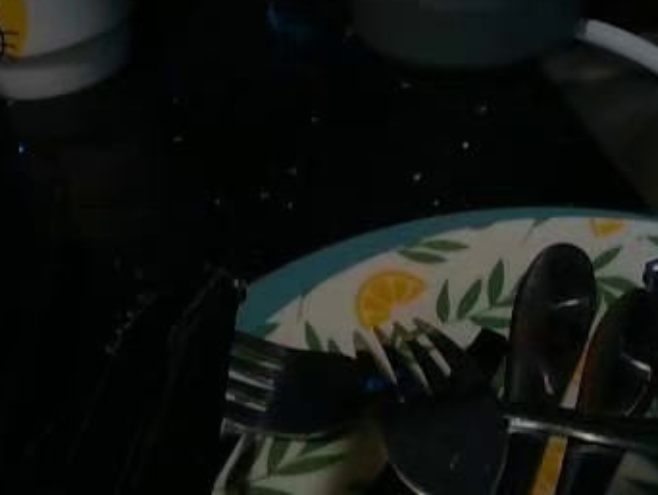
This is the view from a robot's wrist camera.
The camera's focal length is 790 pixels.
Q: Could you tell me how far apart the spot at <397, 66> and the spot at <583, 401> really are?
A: 20.9 cm
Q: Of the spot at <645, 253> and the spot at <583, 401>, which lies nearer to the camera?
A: the spot at <583, 401>
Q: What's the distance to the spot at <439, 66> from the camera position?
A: 32.3 cm
